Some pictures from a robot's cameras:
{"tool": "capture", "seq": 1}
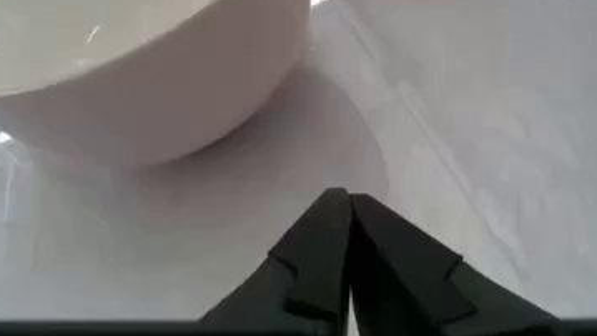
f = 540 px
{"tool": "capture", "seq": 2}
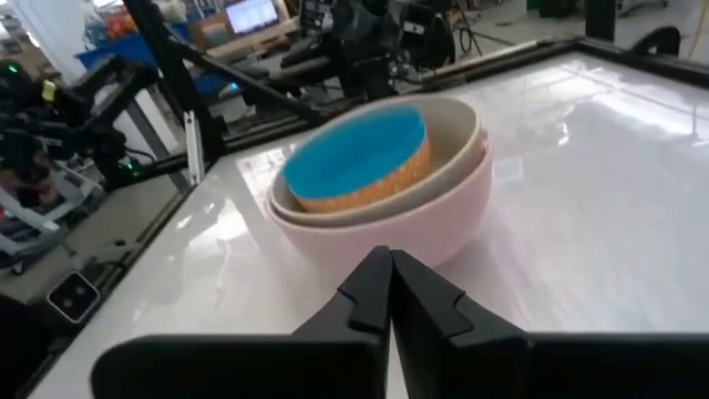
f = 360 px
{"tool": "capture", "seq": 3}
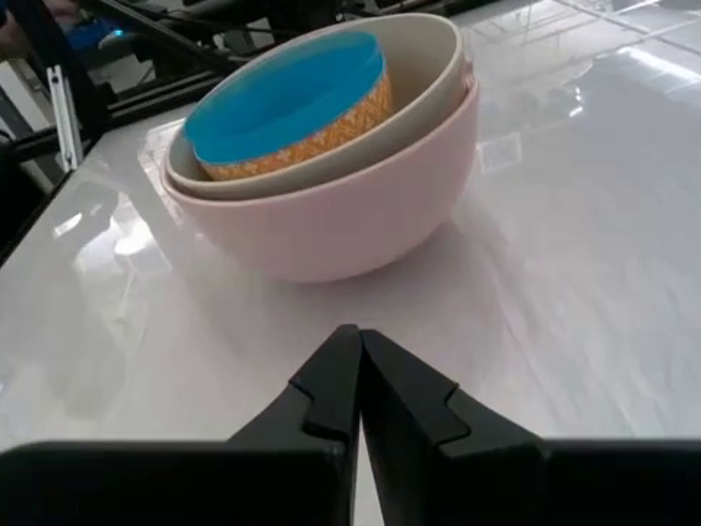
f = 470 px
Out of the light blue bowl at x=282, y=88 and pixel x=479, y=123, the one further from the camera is pixel x=479, y=123.
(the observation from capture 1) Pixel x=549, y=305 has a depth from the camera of 18.2 cm.
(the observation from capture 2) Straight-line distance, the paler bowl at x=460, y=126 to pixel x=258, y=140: 57.8 cm.
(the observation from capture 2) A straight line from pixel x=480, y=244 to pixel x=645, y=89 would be 38.9 cm long.
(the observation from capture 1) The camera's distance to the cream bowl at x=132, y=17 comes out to 33.6 cm.
